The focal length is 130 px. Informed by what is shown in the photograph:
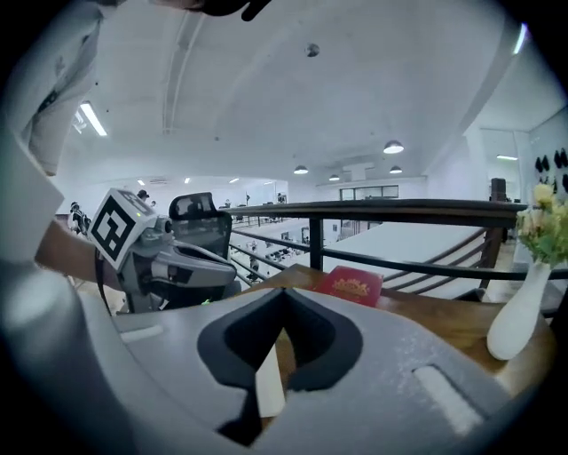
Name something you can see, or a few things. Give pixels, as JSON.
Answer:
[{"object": "case", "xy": [269, 382]}]

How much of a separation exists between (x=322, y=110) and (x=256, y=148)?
7.655ft

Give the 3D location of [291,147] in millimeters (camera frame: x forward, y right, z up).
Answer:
(4129, 202, 2548)

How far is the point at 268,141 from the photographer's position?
380.4cm

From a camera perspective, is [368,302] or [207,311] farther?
[368,302]

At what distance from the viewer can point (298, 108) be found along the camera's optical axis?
2.541 metres

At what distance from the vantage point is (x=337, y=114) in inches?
102.75

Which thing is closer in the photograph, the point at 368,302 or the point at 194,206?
the point at 368,302

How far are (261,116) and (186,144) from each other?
2.283 metres

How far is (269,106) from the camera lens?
2.450 m

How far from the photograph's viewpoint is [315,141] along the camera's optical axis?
150.86 inches

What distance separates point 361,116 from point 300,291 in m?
4.100

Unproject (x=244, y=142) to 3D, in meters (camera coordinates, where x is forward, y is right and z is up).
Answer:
(3.652, -1.260, 2.470)

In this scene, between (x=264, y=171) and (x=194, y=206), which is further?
(x=264, y=171)

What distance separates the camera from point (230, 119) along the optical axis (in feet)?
8.936

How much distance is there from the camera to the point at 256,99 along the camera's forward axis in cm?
223.6

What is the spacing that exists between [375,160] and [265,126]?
13.830ft

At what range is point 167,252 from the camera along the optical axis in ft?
0.423
